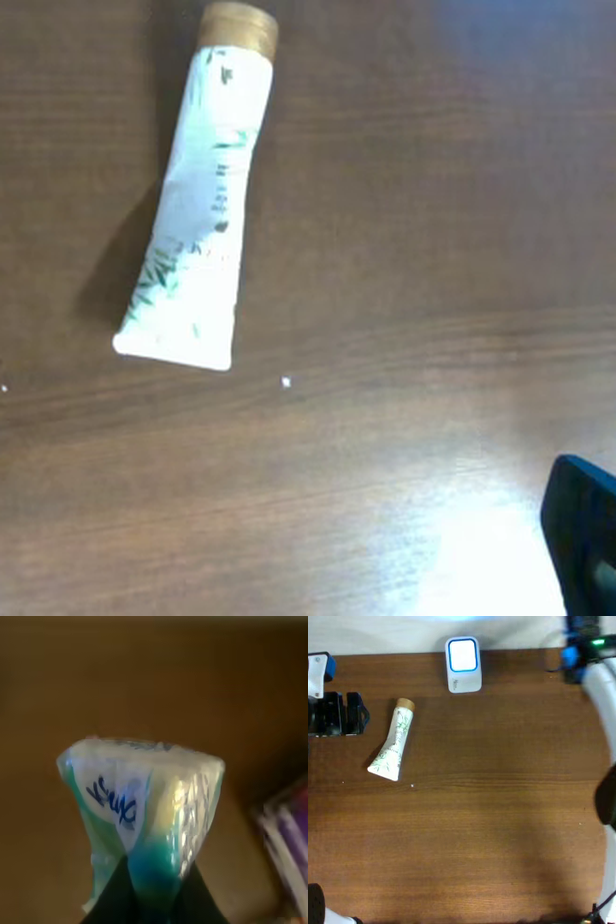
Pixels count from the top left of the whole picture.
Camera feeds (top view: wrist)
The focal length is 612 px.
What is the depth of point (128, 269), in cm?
37.9
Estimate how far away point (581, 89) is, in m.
0.456
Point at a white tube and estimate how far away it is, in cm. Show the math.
Pixel: (199, 204)
Endpoints: (170, 361), (230, 3)
Size in pixels = sqrt((230 - 170)**2 + (361 - 3)**2) = 363 px
Real size ~ 21.0 cm
Depth = focal length * real size / size in pixels = 612 * 21.0 / 363 = 35.4 cm
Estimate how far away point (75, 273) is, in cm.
37.2
